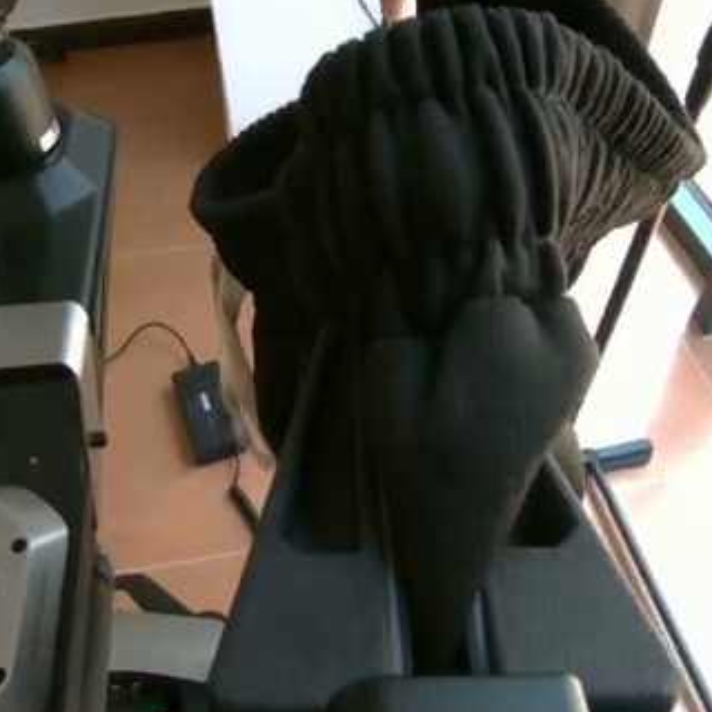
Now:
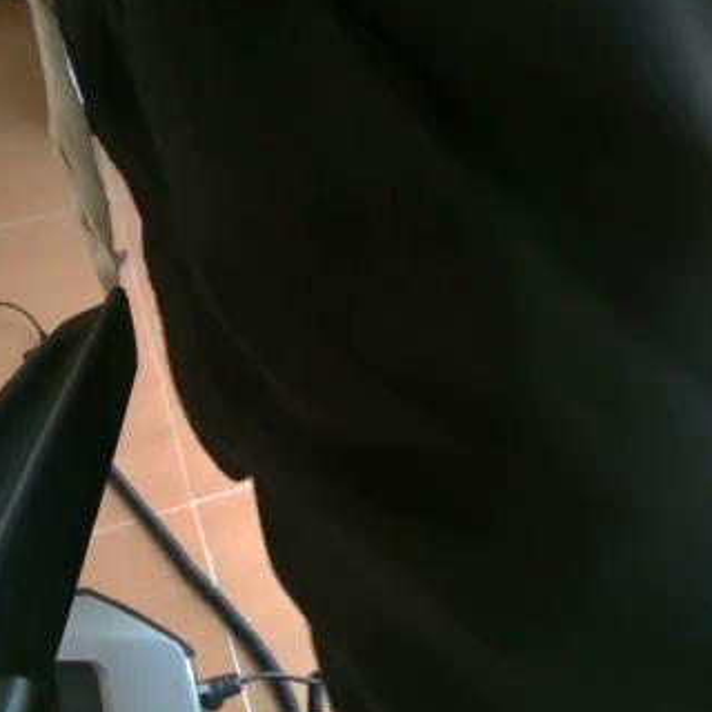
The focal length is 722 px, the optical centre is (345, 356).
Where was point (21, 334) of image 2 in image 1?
[171, 354]
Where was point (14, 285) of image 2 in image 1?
[169, 308]
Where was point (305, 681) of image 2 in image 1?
out of view
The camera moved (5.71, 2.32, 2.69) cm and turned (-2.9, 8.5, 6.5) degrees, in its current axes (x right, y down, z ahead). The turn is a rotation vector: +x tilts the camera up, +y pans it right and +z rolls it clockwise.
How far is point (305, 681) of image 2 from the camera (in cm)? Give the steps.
In image 1: out of view, so can't triangulate
Estimated depth ≈ 106.9 cm
